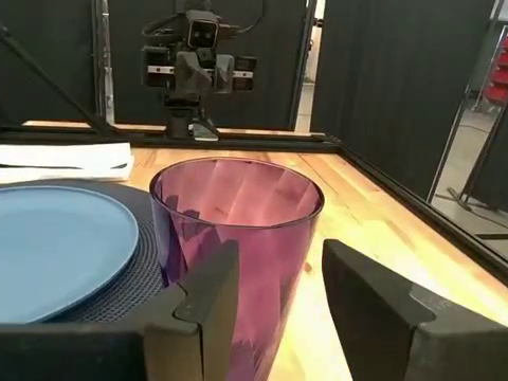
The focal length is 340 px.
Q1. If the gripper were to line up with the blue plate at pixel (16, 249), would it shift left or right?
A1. left

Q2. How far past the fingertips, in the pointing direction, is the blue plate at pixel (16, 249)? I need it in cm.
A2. 22

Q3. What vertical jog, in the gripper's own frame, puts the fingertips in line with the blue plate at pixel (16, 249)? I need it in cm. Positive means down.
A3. 12

